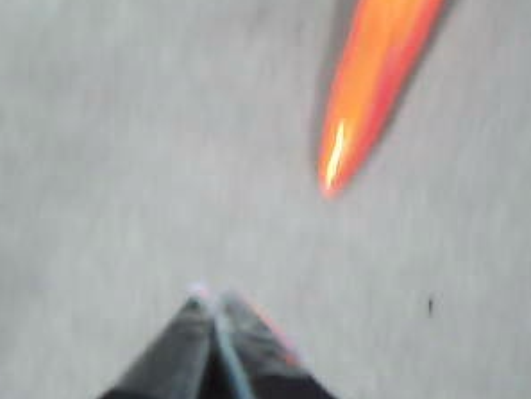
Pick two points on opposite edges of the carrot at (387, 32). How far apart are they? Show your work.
True size: about 3.8 cm
Edge pixels: (352, 17), (422, 47)
Size in pixels = sqrt((422 - 352)^2 + (47 - 17)^2) = 76 px
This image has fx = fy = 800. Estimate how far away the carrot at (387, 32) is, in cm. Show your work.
Distance = focal length * true size / size in pixels = 800 * 3.8 / 76 = 40.0 cm
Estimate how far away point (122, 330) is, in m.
0.384
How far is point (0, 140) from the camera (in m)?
0.444
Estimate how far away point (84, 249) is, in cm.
40.6
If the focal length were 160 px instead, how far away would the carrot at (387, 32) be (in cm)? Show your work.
Distance = focal length * true size / size in pixels = 160 * 3.8 / 76 = 8.0 cm
